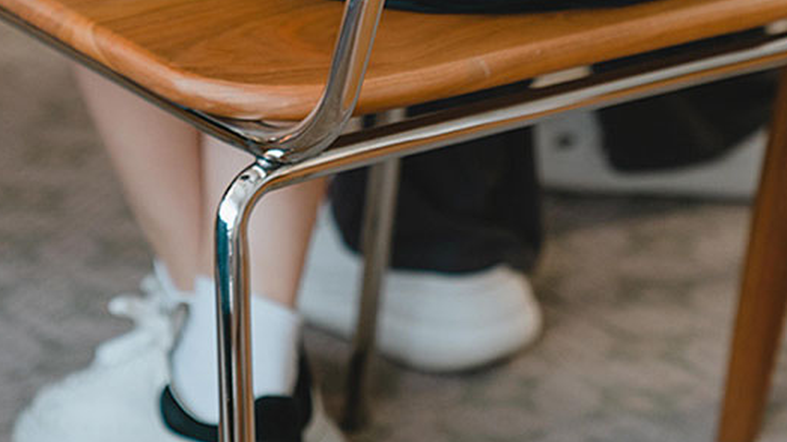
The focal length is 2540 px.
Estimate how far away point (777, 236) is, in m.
1.890
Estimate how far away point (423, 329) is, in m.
2.050
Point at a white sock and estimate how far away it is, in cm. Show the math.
Location: (203, 351)
Edges: (172, 370), (300, 331)
Span in pixels = √((300 − 172)² + (370 − 331)²) = 134 px
True span ≈ 9.2 cm
Depth = focal length × true span / span in pixels = 2540 × 9.2 / 134 = 174.4 cm
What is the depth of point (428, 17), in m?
1.570
